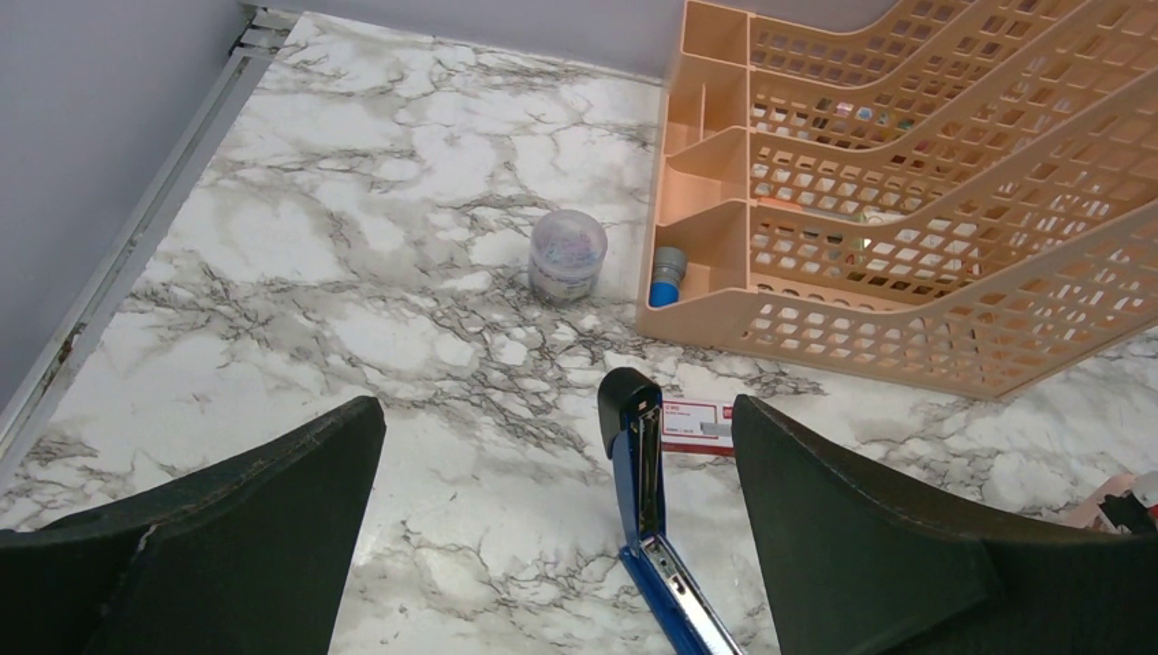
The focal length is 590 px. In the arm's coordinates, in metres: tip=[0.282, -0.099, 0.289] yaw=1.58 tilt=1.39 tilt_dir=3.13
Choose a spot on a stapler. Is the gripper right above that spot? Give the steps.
Stapler: at (628, 392)
Going straight down, the gripper lands at: (506, 571)
Offset right in the picture ≈ 0.051 m
Offset up in the picture ≈ 0.067 m
Picture right, in the arm's axes = (cos(yaw), sin(yaw)) = (cos(1.58), sin(1.58)) = (-0.009, 1.000)
Picture up, in the arm's axes = (-sin(yaw), cos(yaw)) = (-1.000, -0.009)
Move = offset right * picture right + offset up * picture up = 0.051 * (-0.009, 1.000) + 0.067 * (-1.000, -0.009) = (-0.067, 0.050) m
New position = tip + move = (0.282, -0.099) + (-0.067, 0.050) = (0.215, -0.049) m
Length of the move = sqrt((-0.067)^2 + 0.050^2) = 0.084 m
Lined up (within 0.02 m)? 0.084 >= 0.02, so no
